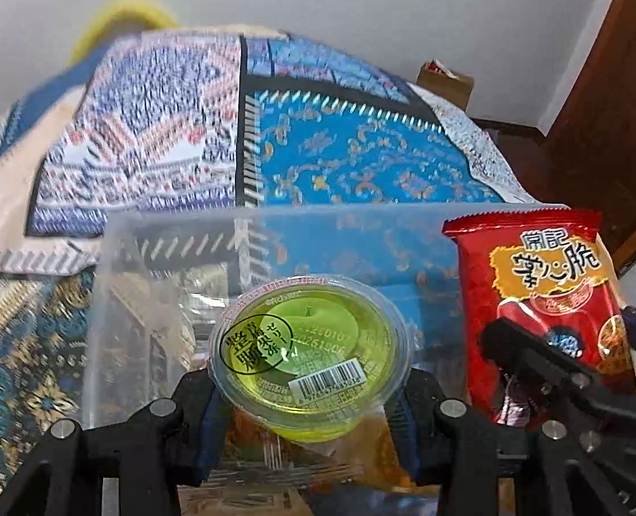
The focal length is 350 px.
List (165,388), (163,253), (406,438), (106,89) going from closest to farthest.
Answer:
(406,438), (165,388), (163,253), (106,89)

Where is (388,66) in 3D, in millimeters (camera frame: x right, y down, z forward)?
(281, -753, 1218)

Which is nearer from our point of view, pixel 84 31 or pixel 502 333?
pixel 502 333

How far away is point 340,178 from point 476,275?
14.0 centimetres

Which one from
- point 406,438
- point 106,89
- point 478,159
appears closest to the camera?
point 406,438

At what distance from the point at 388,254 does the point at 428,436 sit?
6.28 inches

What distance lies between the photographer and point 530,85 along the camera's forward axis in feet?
4.749

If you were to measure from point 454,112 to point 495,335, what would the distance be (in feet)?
1.250

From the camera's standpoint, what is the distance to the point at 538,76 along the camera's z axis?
1406 millimetres

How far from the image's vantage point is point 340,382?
84 millimetres

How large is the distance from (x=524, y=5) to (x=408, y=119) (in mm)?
1436

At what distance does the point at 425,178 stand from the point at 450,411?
0.234 meters

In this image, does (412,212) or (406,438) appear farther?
(412,212)

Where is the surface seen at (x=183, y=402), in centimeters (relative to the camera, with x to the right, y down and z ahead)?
(-3.4, 3.7, 8.0)

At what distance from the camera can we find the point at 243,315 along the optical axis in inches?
3.94

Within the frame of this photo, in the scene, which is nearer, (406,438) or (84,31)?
(406,438)

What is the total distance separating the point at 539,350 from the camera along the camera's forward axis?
102 millimetres

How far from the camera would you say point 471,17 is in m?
1.080

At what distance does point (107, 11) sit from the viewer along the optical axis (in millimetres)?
726

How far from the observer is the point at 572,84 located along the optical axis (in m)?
1.384

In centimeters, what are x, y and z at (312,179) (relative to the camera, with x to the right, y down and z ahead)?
(-0.4, -5.7, 25.1)

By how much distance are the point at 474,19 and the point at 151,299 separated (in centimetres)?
153.7

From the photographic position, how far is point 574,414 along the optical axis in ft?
0.245
